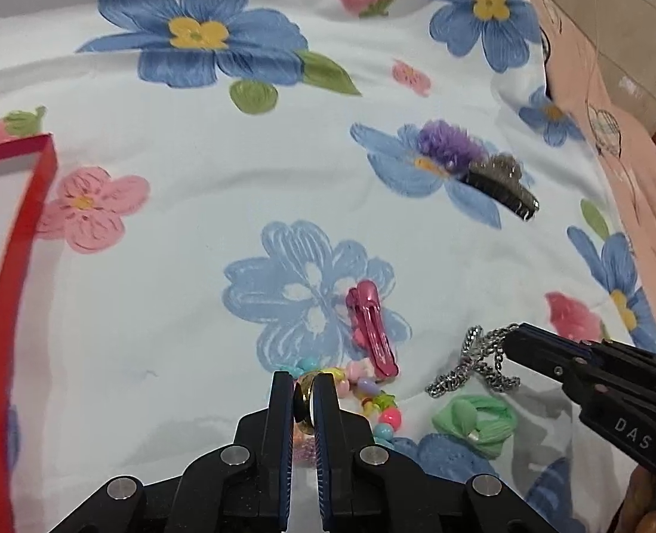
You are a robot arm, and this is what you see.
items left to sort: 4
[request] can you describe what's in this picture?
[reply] black gripper jaws reach over a white floral cloth with small hair accessories, colorful beads and a silver chain on it, next to a red-edged box.
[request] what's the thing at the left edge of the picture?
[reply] a red-edged box or tray
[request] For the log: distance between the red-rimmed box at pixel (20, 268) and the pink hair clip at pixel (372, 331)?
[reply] 8.1 in.
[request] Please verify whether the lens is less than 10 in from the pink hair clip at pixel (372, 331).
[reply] Yes.
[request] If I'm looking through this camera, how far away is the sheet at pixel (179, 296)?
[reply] 7.3 in.
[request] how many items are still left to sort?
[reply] 4 items
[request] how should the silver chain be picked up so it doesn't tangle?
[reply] gently, lifting it slowly
